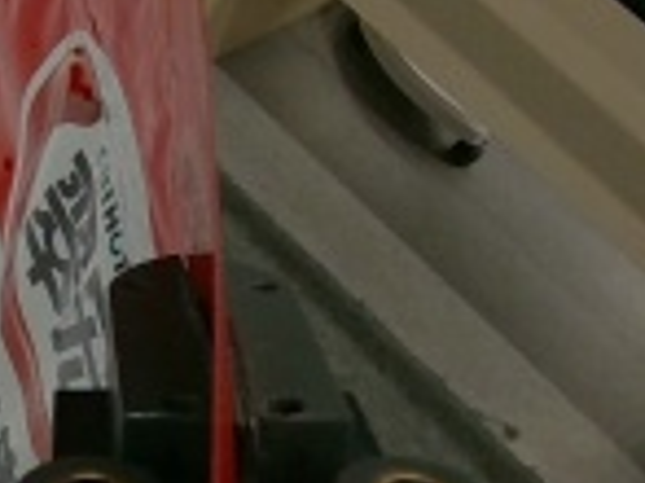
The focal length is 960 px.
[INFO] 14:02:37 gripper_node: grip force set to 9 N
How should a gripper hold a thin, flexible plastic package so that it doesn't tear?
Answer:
Grip it gently but firmly, and avoid pulling it against sharp edges.
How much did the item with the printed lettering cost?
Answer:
The photo doesn't show a price, so I can't tell what it cost.
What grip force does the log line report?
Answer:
9 N
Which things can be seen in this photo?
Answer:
Red and white printed packaging, dark gripper fingers, a curved metal handle, a grey surface
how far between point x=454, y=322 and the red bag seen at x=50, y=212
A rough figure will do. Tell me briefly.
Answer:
Point x=454, y=322 and the red bag seen at x=50, y=212 are 1.5m apart.
